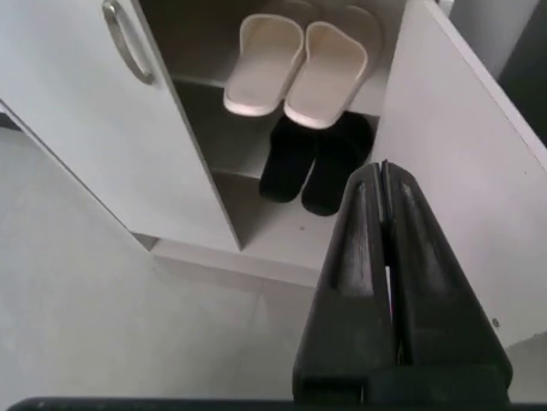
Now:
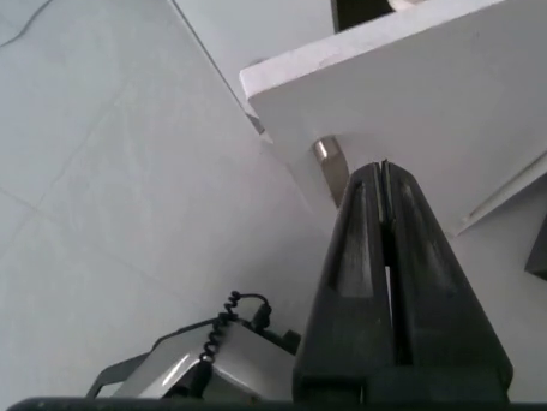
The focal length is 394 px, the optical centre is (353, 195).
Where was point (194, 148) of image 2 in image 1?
[79, 279]
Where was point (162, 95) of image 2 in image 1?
[37, 234]
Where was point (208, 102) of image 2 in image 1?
[90, 232]
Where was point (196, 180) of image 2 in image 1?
[83, 312]
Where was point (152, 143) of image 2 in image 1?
[28, 285]
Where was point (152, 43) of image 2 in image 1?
[23, 187]
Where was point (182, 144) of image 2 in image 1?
[65, 279]
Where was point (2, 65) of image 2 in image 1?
out of view
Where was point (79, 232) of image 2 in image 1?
out of view
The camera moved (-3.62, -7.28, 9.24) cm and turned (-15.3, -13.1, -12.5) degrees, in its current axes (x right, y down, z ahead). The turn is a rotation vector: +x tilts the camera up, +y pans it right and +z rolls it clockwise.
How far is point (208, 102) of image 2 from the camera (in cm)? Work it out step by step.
Same point in image 1: (90, 232)
Lens distortion: small
Corrected for the turn = (90, 232) rotated by (15.3, 13.1, 12.5) degrees = (209, 84)
Parallax in y = 84 - 102 = -18 px
Pixels from centre = 84 - 195 = -111 px
Depth = (focal length · move down - pixels from centre · move ahead) / parallax = (394 · (-7.28) - (-111) · 9.24) / (-18) = (-2868.32 - (-1025.64)) / (-18) = -1842.68 / (-18) = 102.4 cm
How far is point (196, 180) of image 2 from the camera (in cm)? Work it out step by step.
Same point in image 1: (83, 312)
Lens distortion: small
Corrected for the turn = (83, 312) rotated by (15.3, 13.1, 12.5) degrees = (198, 154)
Parallax in y = 154 - 180 = -26 px
Pixels from centre = 154 - 195 = -41 px
Depth = (focal length · move down - pixels from centre · move ahead) / parallax = (394 · (-7.28) - (-41) · 9.24) / (-26) = (-2868.32 - (-378.84)) / (-26) = -2489.48 / (-26) = 95.7 cm
